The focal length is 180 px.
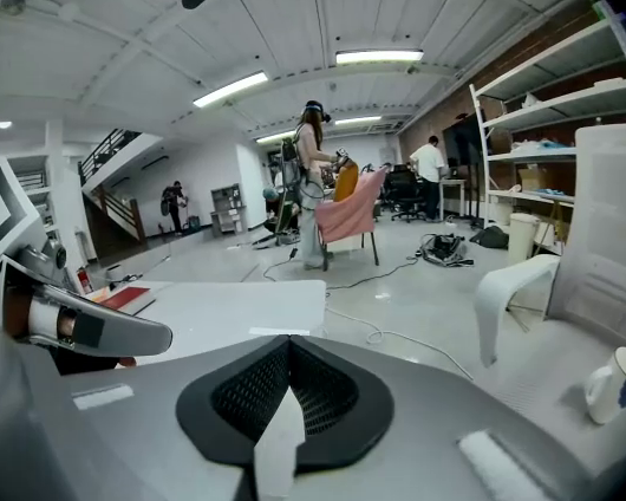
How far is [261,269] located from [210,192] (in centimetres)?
368.7

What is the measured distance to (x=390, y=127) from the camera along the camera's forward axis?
4.737 metres

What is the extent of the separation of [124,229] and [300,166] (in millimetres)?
5707

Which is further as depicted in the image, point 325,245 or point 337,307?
point 325,245

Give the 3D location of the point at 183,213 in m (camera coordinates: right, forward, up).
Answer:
(-3.784, 4.380, 1.092)

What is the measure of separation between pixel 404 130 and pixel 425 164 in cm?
327.6

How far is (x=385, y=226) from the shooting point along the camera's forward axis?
3.059 metres

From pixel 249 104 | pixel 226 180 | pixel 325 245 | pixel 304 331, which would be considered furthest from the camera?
pixel 226 180

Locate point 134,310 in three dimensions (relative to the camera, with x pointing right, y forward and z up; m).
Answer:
(-0.570, 0.397, -0.203)

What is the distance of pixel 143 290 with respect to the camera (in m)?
0.460

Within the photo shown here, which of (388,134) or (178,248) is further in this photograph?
(388,134)

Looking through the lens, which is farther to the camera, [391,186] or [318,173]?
[391,186]

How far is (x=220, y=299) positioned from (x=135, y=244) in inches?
208.46

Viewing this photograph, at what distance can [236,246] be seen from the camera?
2.944 metres

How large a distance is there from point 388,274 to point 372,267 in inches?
7.34

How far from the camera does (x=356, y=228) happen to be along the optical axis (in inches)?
61.82

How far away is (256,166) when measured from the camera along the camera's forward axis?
5.075 m

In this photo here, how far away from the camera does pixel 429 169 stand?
2.698m

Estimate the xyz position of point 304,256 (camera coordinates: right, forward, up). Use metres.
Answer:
(-0.082, 1.664, -0.062)

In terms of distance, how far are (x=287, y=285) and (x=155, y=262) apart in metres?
3.314

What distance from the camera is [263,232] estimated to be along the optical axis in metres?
3.964

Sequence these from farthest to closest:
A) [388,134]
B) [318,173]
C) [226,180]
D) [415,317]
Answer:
[388,134] → [226,180] → [318,173] → [415,317]

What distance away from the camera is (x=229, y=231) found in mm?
4461
